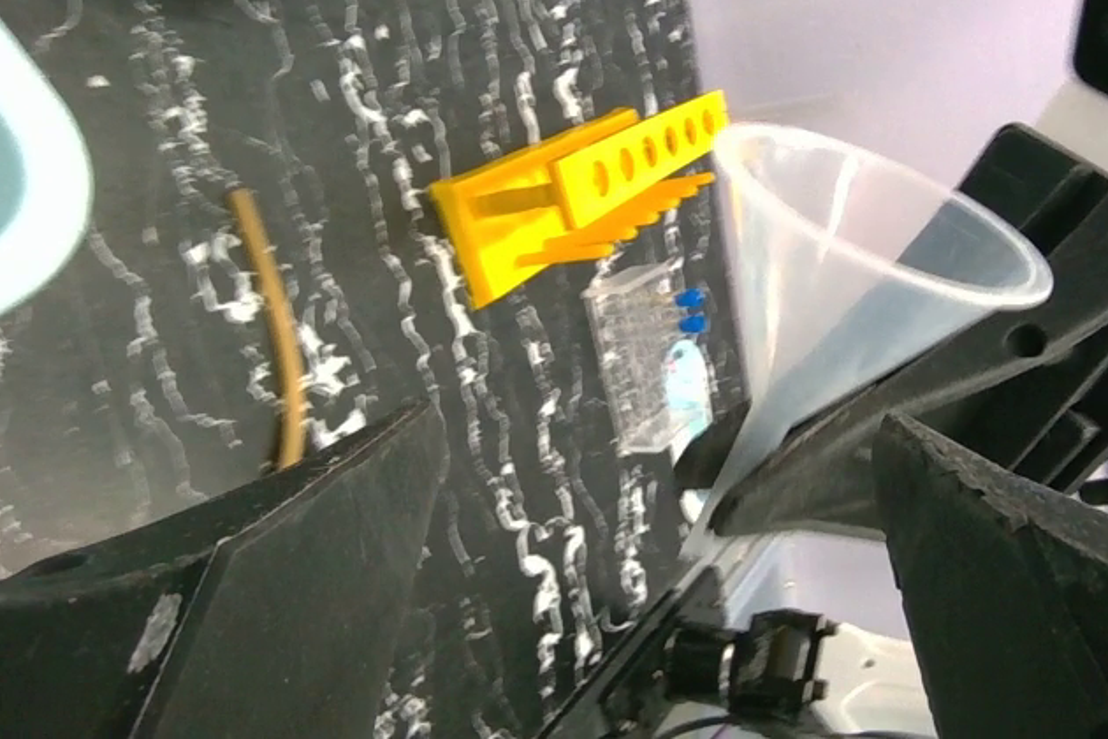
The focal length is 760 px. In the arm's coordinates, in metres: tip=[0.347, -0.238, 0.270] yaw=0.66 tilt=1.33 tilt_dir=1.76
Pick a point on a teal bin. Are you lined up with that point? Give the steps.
Teal bin: at (9, 162)
Spot straight below the gripper: (33, 429)
Error right in the picture ≈ -0.068 m
Error up in the picture ≈ 0.050 m
Picture right, in the arm's axes = (cos(yaw), sin(yaw)) = (cos(0.66), sin(0.66)) = (0.790, 0.613)
Picture up, in the arm's axes = (-sin(yaw), cos(yaw)) = (-0.613, 0.790)
Move = error right × picture right + error up × picture up = -0.068 × (0.790, 0.613) + 0.050 × (-0.613, 0.790) = (-0.084, -0.002) m
Target = tip + move = (0.347, -0.238) + (-0.084, -0.002) = (0.263, -0.240) m
Length of the move = √((-0.084)² + (-0.002)²) = 0.084 m
Lined up (within 0.02 m)? 0.084 ≥ 0.02, so no
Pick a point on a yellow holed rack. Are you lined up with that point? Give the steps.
Yellow holed rack: at (496, 210)
Spot straight below the gripper: (33, 429)
Error right in the picture ≈ 0.197 m
Error up in the picture ≈ 0.132 m
Picture right, in the arm's axes = (cos(yaw), sin(yaw)) = (cos(0.66), sin(0.66)) = (0.790, 0.613)
Picture up, in the arm's axes = (-sin(yaw), cos(yaw)) = (-0.613, 0.790)
Move = error right × picture right + error up × picture up = 0.197 × (0.790, 0.613) + 0.132 × (-0.613, 0.790) = (0.075, 0.225) m
Target = tip + move = (0.347, -0.238) + (0.075, 0.225) = (0.422, -0.013) m
Length of the move = √(0.075² + 0.225²) = 0.237 m
Lined up (within 0.02 m)? 0.237 ≥ 0.02, so no
